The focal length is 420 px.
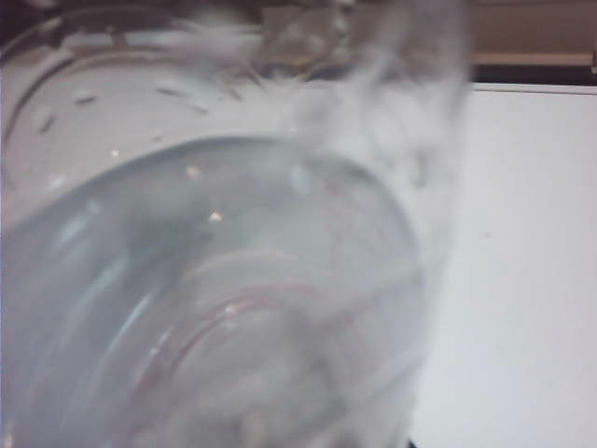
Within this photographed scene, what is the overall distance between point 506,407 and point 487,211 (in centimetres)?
12.2

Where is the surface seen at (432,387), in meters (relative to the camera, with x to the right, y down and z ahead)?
(0.050, 0.065, 0.167)

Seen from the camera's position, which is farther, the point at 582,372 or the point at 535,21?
the point at 535,21

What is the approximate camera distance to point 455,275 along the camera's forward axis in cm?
21.1

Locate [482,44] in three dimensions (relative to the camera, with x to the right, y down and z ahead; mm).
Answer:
(189, -188, 450)

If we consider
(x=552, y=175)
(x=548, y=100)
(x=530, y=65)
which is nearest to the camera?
(x=552, y=175)

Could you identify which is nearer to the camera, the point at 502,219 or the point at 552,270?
the point at 552,270

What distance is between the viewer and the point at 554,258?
0.21 meters

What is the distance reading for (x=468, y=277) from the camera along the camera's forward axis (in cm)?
21.0

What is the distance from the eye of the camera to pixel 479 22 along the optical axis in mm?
441

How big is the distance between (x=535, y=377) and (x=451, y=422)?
3.9 centimetres

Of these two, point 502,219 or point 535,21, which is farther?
point 535,21

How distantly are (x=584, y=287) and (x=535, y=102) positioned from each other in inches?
8.24

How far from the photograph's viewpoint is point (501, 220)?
0.785 feet

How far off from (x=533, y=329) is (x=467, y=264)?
4.5cm

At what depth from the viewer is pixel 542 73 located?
15.58 inches

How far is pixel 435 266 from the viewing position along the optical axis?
0.22m

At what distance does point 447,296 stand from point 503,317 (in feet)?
0.08

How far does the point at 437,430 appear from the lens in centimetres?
15.4

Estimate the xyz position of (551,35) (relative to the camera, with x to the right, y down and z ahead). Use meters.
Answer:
(0.246, -0.185, 0.422)

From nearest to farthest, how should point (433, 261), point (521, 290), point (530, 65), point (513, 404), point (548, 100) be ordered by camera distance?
point (513, 404) → point (521, 290) → point (433, 261) → point (548, 100) → point (530, 65)

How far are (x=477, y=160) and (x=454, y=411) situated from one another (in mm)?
187

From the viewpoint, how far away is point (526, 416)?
0.15 metres
